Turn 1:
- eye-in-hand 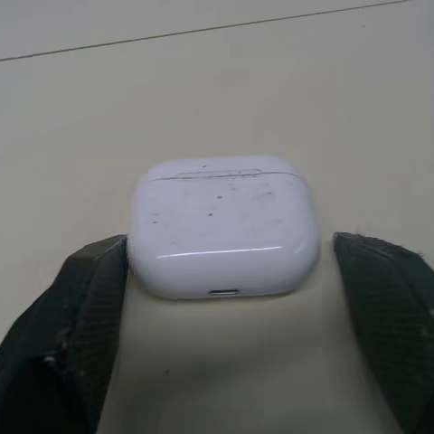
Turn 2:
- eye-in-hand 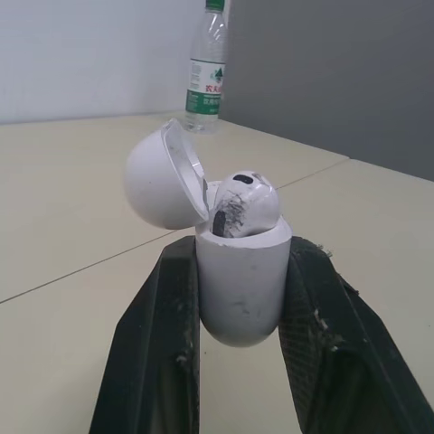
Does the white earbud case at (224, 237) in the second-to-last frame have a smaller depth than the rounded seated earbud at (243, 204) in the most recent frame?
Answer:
No.
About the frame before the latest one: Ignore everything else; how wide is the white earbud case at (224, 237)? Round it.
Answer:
2 inches.
